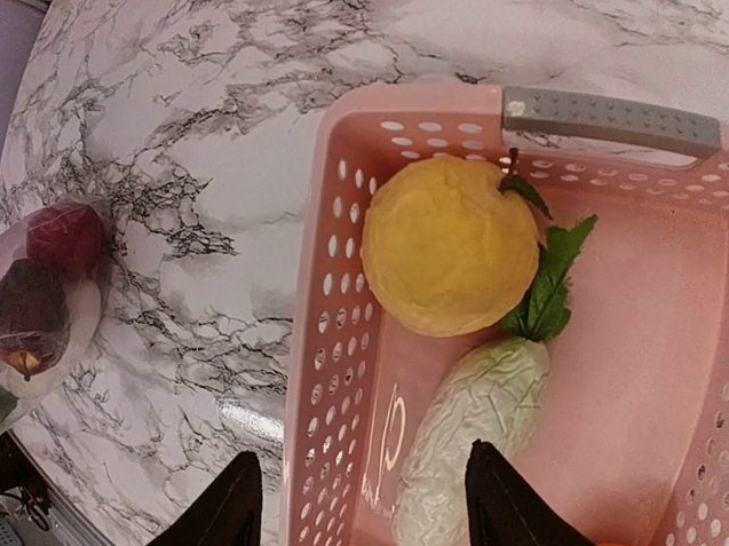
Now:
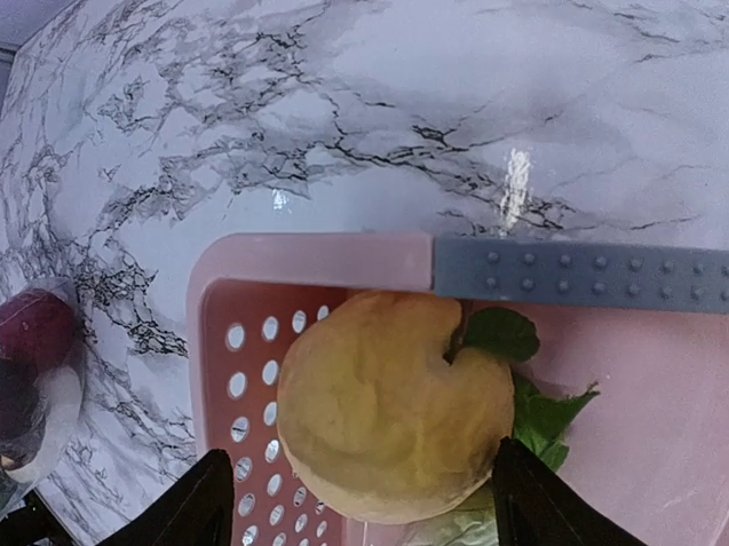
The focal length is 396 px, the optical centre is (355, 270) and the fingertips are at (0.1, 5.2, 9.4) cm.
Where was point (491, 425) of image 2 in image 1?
[530, 236]
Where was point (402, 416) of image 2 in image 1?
[476, 211]
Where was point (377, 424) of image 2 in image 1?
[460, 213]
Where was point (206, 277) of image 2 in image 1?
[339, 114]
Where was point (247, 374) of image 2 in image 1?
[343, 205]
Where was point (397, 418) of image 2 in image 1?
[473, 212]
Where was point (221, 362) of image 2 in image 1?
[332, 184]
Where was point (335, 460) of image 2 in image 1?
[426, 241]
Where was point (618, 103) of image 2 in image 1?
[602, 71]
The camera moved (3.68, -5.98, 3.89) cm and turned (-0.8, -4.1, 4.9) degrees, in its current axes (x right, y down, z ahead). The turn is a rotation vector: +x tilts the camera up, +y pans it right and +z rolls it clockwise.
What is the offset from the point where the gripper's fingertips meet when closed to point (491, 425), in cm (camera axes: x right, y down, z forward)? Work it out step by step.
Match in image 1: (530, 236)
Lens distortion: too large to triangulate
Estimated depth: about 9.2 cm
Right of the camera: about 3.5 cm
Down from the camera: about 4.0 cm
From the fingertips = (right, down, depth) - fingertips = (3.5, 4.0, 9.2) - (0.1, 5.2, 9.4) = (3.4, -1.2, -0.2) cm
If I closed now, would that point be between the fingertips? maybe
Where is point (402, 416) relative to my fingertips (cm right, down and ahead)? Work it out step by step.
Match in image 1: (476, 211)
Lens distortion: small
Corrected for the turn = (476, 211) rotated by (0.8, 4.1, -4.9) degrees = (502, 192)
Parallax in y = 192 - 416 = -224 px
Pixels from centre = 192 - 270 = -78 px
Depth = (focal length * move down - pixels from centre * move ahead) / parallax = (396 * (-5.98) - (-78) * 3.89) / (-224) = (-2368.08 - (-303.42)) / (-224) = -2064.66 / (-224) = 9.2 cm
Right of the camera: about 1.2 cm
Down from the camera: about 3.6 cm
From the fingertips = (right, down, depth) - fingertips = (1.2, 3.6, 9.2) - (0.1, 5.2, 9.4) = (1.1, -1.6, -0.2) cm
If I closed now, would that point be between the fingertips? maybe
